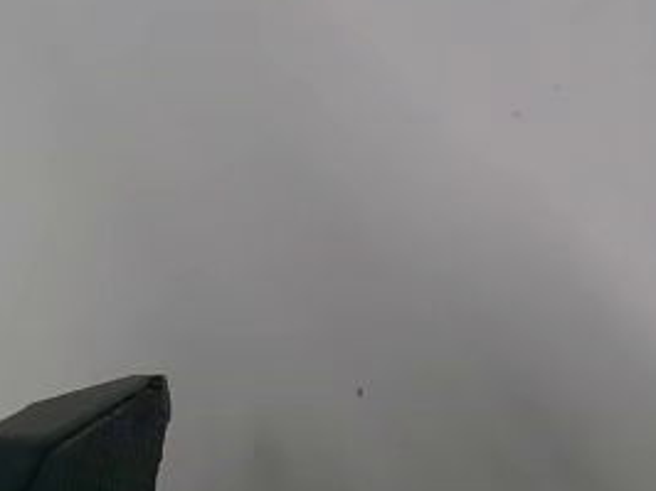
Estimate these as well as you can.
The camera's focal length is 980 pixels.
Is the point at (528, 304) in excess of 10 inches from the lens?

no

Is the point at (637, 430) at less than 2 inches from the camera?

no

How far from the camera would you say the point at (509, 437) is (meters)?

approx. 0.143 meters

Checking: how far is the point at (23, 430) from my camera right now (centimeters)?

approx. 7.8 centimeters

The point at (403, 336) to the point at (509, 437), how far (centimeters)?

approx. 2.4 centimeters

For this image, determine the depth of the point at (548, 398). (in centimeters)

approx. 14.7 centimeters

